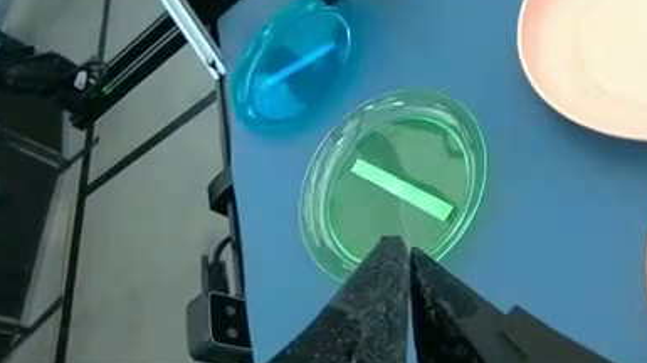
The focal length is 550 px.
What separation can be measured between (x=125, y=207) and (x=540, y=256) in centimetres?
228.2

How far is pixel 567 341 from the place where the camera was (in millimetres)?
66

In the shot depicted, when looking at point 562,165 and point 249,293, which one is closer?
point 562,165

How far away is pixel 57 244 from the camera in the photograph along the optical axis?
2605 mm

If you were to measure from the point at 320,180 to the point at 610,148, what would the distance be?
0.727ft

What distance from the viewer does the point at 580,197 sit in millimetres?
319

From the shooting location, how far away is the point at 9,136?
2771mm

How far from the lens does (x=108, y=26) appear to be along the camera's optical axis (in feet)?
10.783

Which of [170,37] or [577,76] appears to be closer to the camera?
[577,76]

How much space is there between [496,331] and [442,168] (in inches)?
12.85

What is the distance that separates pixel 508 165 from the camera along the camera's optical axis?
0.357 metres

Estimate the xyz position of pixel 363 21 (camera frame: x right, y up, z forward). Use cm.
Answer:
(3.8, 15.2, 51.1)

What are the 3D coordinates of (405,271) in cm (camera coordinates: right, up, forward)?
(1.3, -1.5, 8.9)

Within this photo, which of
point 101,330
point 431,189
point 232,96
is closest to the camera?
point 431,189

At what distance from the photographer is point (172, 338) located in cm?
182.8

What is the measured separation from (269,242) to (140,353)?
163.2cm

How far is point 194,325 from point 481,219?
22.6cm

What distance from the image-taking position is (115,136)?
9.064 feet

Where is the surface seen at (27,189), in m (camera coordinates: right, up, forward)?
(-1.446, -0.035, 2.730)

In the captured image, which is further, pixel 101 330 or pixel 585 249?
pixel 101 330

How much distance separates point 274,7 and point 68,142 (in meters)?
2.779

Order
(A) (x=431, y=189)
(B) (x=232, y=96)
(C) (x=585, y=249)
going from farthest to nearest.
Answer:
(B) (x=232, y=96), (A) (x=431, y=189), (C) (x=585, y=249)

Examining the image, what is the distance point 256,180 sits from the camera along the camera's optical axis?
0.511 meters
